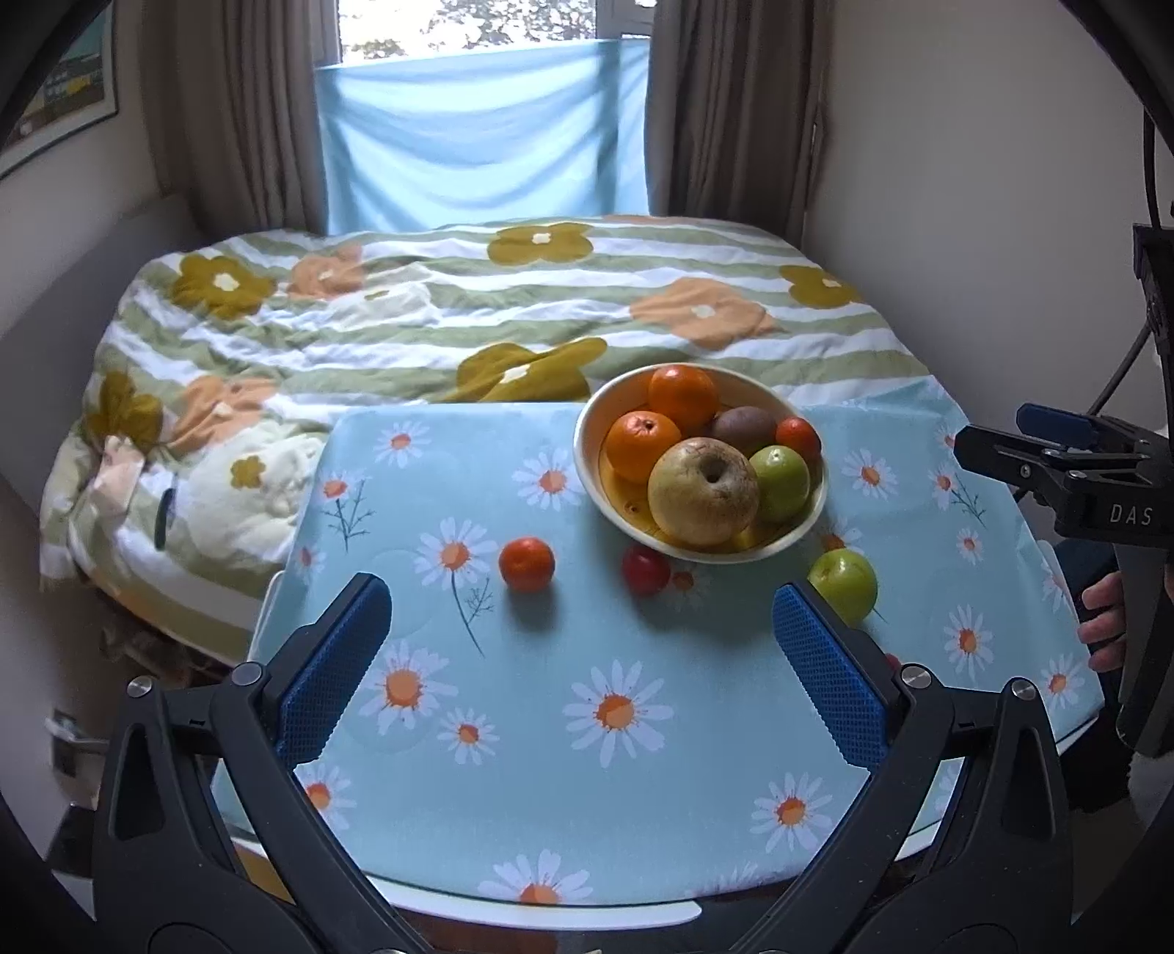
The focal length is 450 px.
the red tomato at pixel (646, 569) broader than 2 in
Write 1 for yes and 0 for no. 0
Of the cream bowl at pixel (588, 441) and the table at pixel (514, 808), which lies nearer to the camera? The table is closest.
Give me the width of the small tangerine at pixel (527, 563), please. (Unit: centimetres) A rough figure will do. About 4 cm, judging by the image.
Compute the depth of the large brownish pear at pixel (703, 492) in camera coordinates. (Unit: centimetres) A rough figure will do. It's 26 cm away.
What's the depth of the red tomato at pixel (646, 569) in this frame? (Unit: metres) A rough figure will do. 0.28 m or so.
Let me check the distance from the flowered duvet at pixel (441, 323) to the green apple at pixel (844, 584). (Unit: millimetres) 823 mm or so.
